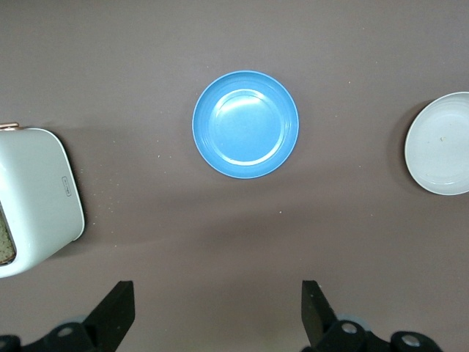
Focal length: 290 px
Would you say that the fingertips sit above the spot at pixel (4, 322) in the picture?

yes

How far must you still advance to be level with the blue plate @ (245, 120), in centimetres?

approx. 38.9 cm

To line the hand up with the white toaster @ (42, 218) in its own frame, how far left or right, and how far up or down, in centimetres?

30.1 cm to the left / 2.5 cm down

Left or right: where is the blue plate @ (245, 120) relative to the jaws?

right

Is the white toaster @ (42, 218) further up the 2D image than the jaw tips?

yes

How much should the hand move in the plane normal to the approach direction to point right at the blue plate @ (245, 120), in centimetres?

2.5 cm to the right / 14.0 cm up

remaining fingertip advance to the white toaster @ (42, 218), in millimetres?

approx. 285 mm

